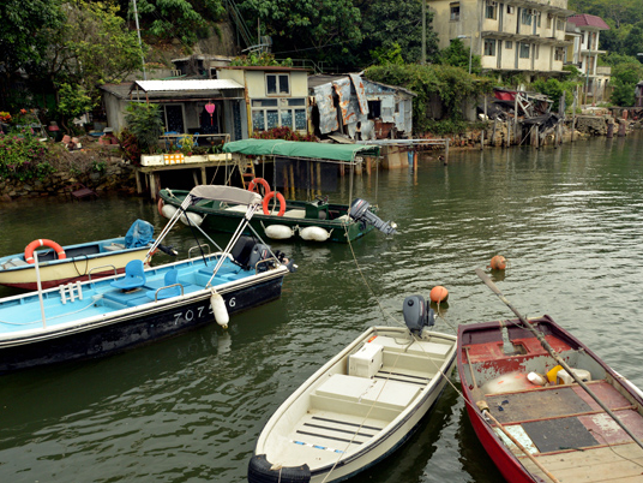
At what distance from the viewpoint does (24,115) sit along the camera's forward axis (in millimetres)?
33645

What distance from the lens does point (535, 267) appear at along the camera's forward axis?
62.9 ft

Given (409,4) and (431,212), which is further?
(409,4)

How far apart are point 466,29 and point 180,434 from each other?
2123 inches

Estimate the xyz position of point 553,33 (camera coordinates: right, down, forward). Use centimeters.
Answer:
(2771, -2481, 6320)

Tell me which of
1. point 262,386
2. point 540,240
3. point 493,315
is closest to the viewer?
point 262,386

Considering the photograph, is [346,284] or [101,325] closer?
[101,325]

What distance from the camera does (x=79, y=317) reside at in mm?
13310

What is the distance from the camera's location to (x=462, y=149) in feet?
165

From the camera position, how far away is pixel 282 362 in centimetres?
1322

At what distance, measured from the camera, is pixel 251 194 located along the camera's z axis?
16.2m

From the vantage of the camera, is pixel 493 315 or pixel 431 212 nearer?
pixel 493 315

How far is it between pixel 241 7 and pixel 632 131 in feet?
173

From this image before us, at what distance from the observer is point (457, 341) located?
35.8ft

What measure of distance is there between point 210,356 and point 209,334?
4.01ft

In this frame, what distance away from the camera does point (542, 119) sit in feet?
173

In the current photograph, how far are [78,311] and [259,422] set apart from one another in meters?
5.78

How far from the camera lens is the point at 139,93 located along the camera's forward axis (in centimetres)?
3238

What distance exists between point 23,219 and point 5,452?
62.6 feet

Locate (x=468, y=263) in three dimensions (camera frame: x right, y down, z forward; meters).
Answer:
(5.45, 0.82, 19.73)

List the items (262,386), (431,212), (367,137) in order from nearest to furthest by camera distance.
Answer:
(262,386) < (431,212) < (367,137)

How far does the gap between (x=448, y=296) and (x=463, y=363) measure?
20.7 feet

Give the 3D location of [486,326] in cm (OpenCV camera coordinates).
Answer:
(360, 184, 1159)
